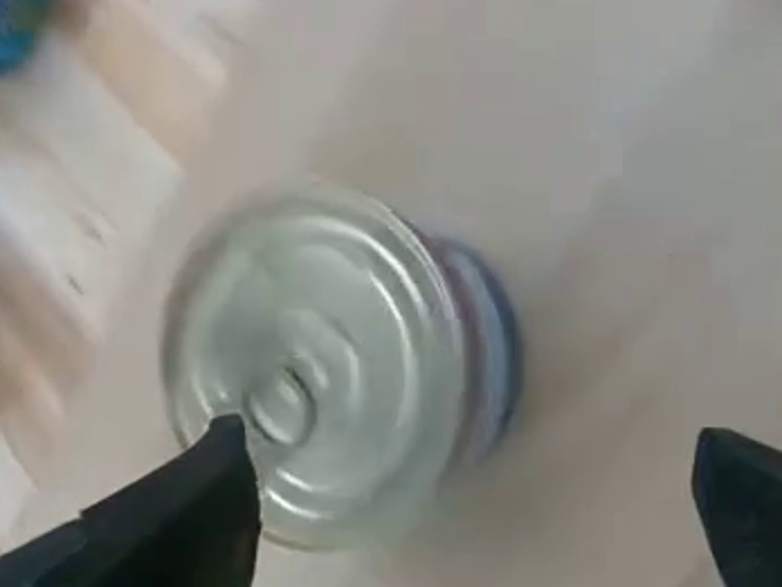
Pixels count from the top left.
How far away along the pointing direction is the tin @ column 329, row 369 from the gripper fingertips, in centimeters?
Approximately 4 centimeters

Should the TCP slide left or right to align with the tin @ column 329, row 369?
Left

